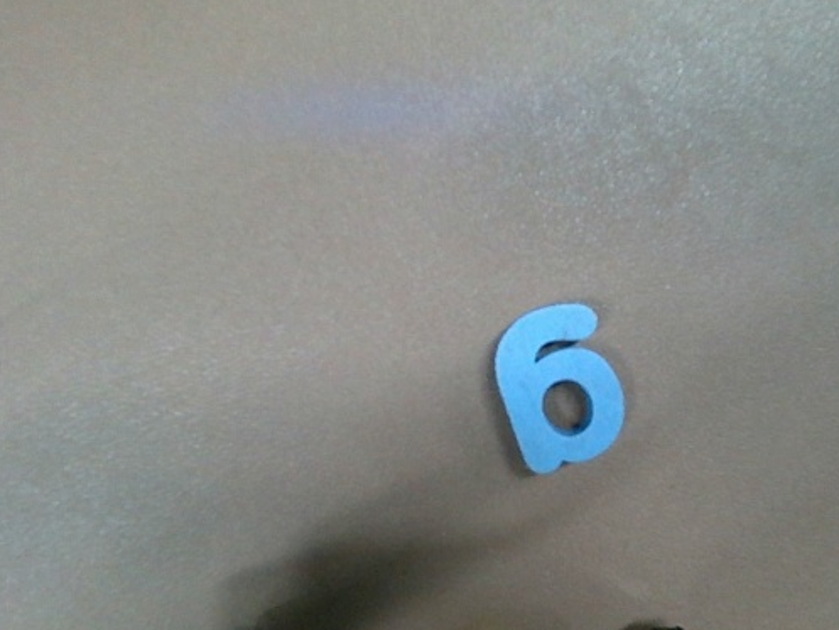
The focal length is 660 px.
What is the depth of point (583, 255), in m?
0.137
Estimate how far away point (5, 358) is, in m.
0.138
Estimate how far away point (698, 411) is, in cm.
14.4
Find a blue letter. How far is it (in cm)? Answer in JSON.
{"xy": [527, 374], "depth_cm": 13.4}
